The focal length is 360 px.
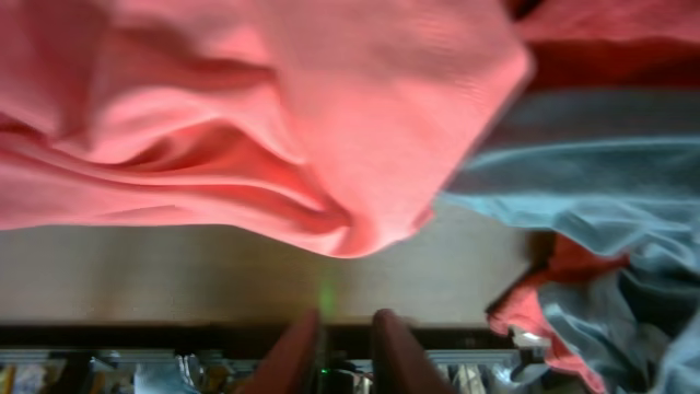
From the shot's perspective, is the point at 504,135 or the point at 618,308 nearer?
the point at 504,135

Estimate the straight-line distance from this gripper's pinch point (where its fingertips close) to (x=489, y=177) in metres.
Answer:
0.073

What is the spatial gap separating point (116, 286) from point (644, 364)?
0.344m

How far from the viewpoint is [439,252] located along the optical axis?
23.7 centimetres

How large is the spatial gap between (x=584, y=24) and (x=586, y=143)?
35 millimetres

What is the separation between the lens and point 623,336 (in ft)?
0.598

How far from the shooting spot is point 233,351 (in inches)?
14.39

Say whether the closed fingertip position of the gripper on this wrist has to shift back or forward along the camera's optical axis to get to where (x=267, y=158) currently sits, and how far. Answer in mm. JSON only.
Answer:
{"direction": "forward", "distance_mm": 30}

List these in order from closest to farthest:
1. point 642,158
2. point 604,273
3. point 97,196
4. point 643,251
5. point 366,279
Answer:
1. point 642,158
2. point 97,196
3. point 643,251
4. point 604,273
5. point 366,279

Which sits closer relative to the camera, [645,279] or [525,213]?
[525,213]

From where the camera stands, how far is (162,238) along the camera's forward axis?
0.218 m

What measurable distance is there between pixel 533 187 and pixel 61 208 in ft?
0.605

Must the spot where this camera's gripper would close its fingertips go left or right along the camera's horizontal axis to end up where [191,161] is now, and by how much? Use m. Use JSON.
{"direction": "left", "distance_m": 0.055}

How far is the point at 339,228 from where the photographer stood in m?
0.138

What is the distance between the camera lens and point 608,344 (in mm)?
192

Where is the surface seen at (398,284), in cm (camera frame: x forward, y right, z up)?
(27.4, 4.0, -6.8)

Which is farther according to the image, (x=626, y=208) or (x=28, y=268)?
(x=28, y=268)

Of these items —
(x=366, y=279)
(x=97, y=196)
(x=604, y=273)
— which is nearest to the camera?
(x=97, y=196)

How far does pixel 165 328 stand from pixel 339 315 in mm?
175

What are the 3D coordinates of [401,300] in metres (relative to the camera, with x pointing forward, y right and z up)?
(0.299, 0.046, -0.088)

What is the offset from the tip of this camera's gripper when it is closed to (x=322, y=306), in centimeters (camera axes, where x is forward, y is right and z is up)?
(21.2, -2.1, -6.1)

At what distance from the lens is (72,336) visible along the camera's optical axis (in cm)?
35.2

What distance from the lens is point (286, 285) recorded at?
0.894 ft

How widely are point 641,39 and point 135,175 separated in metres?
0.169

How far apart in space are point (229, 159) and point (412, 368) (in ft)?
0.304

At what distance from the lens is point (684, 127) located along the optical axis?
104 millimetres

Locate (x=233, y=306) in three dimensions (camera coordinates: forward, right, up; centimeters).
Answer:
(30.4, -9.7, -9.5)
